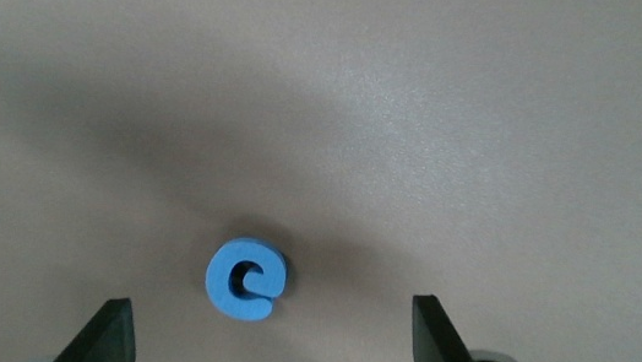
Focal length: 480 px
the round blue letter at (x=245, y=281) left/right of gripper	left
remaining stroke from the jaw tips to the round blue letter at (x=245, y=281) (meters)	0.027
